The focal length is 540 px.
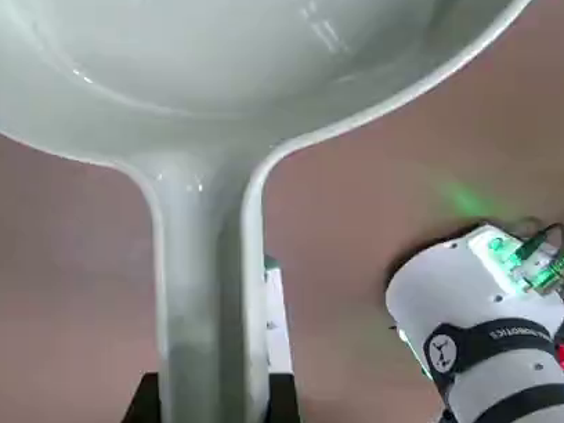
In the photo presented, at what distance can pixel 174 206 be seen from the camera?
0.463 ft

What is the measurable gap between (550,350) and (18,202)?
52.4 cm

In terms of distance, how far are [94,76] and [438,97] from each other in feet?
1.228

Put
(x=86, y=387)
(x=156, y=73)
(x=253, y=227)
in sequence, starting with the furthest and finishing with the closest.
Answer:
(x=86, y=387)
(x=156, y=73)
(x=253, y=227)

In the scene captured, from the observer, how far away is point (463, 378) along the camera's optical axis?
51.6cm

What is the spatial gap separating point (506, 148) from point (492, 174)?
3.2 centimetres

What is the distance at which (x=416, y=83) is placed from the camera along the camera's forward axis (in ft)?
0.458

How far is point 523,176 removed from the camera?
580 mm

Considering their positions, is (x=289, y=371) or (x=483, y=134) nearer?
(x=289, y=371)

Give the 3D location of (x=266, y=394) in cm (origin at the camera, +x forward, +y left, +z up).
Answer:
(13.3, 0.4, -4.5)

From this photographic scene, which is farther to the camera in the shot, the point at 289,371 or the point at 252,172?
the point at 289,371

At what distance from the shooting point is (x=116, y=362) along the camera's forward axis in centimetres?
64.3

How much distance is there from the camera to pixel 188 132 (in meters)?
0.171

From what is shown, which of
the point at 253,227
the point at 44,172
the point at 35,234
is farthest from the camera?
the point at 35,234

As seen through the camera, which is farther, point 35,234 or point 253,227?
point 35,234

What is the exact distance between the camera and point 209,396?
135 mm

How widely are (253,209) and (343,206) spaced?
0.425 meters

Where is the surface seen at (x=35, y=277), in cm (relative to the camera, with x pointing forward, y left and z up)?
(53.8, 25.5, -6.8)

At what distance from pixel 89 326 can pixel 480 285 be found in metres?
0.428

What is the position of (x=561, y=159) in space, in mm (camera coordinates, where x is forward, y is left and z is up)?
(577, -294, 55)

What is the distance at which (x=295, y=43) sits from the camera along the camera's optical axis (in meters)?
0.193

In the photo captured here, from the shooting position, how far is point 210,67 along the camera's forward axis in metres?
0.196

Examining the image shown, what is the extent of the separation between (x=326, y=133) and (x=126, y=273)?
461mm
